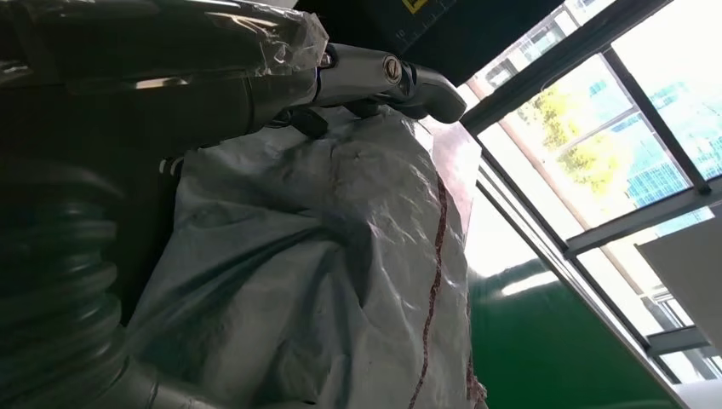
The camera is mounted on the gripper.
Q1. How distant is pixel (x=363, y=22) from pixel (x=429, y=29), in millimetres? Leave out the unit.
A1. 68

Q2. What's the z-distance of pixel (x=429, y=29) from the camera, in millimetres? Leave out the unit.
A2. 343

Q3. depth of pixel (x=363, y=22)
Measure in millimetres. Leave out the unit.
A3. 364

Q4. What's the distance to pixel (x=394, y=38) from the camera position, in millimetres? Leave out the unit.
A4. 361

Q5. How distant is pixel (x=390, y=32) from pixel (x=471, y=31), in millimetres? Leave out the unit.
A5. 77

